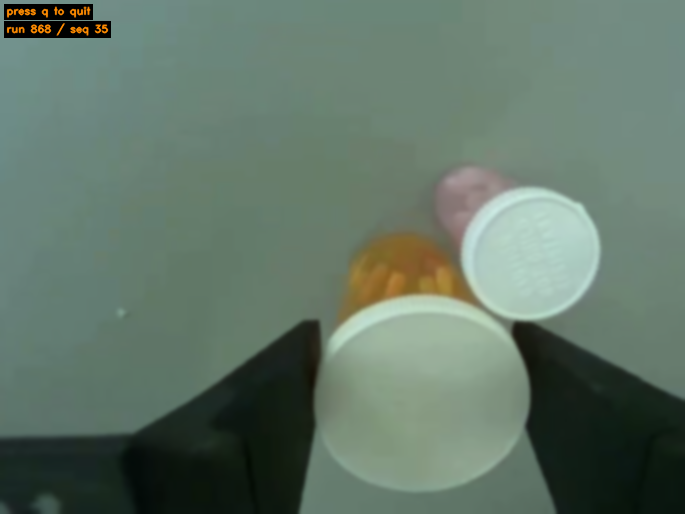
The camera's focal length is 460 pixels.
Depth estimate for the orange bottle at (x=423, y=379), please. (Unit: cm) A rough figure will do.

The range from the camera to the orange bottle at (x=423, y=379) is 8 centimetres.

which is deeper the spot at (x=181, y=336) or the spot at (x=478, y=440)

Comparing the spot at (x=181, y=336) with the spot at (x=478, y=440), the object at greater depth is the spot at (x=181, y=336).

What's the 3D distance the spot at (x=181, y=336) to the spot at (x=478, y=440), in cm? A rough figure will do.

The distance of the spot at (x=181, y=336) from the spot at (x=478, y=440) is about 11 centimetres.

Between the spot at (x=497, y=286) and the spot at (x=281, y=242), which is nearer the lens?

Comparing the spot at (x=281, y=242) with the spot at (x=497, y=286), the nearer to the camera is the spot at (x=497, y=286).

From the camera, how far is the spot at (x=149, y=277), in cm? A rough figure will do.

The spot at (x=149, y=277) appears at a camera distance of 16 centimetres.

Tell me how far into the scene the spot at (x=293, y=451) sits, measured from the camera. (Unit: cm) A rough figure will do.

In this image, the depth of the spot at (x=293, y=451) is roughly 8 centimetres.

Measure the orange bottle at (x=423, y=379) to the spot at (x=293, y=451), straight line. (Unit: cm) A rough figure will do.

The Euclidean distance from the orange bottle at (x=423, y=379) to the spot at (x=293, y=451) measures 3 centimetres.

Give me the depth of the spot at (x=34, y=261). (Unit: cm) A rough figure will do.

From the lens, the spot at (x=34, y=261) is about 16 centimetres away.

